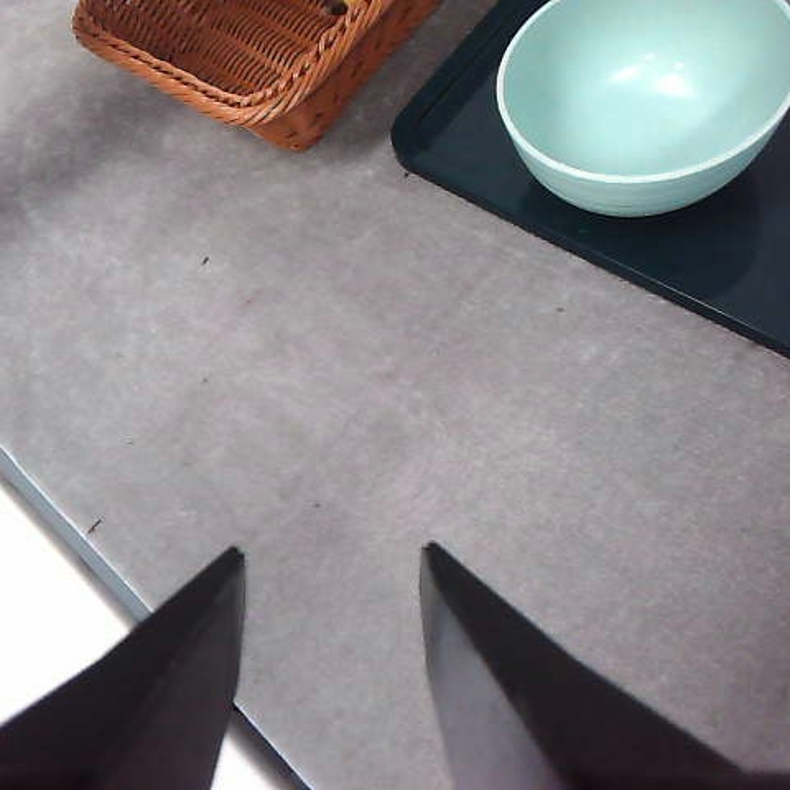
Which direction, left or right, aligns the end effector with the wicker basket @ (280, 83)?

left

Along the direction of approach, how far does the wicker basket lie ahead of the tips in inches?

11.6

